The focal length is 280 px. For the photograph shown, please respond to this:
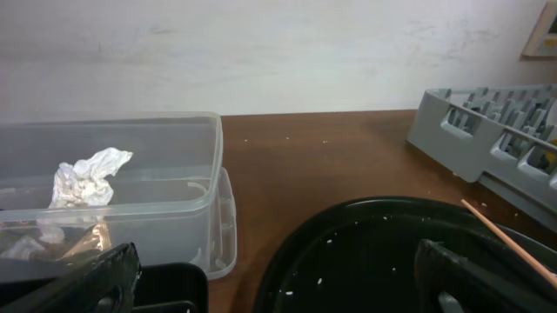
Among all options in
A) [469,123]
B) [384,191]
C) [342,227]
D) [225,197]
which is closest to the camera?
[342,227]

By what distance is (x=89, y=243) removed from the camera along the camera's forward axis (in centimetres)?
21.3

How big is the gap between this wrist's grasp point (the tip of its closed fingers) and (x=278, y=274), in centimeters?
19.2

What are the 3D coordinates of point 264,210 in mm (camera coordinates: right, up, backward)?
(-19, -69, -367)

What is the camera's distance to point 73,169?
1.032 ft

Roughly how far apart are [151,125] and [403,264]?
13.24 inches

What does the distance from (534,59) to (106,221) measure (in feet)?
3.323

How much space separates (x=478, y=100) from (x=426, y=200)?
34.3 centimetres

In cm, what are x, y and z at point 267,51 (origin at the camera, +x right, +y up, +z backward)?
(-2.4, 21.5, -57.4)

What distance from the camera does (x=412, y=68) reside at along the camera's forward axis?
2.196 ft

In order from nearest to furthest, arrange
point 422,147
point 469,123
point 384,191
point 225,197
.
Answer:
point 225,197
point 384,191
point 469,123
point 422,147

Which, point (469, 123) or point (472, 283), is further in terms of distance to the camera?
point (469, 123)

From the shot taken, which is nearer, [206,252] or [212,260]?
[206,252]

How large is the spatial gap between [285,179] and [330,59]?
32.2 cm

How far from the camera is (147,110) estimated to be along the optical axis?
0.576 meters

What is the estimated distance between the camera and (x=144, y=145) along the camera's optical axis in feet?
1.215

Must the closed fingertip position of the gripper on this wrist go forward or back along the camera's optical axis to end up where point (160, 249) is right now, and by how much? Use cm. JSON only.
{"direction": "forward", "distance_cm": 13.3}

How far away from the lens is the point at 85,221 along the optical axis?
0.201m

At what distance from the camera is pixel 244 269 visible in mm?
288

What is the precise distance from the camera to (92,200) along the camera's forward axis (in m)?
0.320

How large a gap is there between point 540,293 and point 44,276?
451 mm

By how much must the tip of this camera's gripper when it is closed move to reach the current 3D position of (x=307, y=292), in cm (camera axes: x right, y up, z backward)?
(2.8, -9.5, -17.2)

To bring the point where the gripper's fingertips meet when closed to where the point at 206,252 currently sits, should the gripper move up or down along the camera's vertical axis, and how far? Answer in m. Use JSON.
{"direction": "down", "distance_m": 0.050}

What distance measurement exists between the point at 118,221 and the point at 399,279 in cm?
26.4

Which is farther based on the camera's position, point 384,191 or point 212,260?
point 384,191

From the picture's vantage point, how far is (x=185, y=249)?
23.6cm

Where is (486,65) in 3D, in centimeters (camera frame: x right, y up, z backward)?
(52.9, 23.4, -71.5)
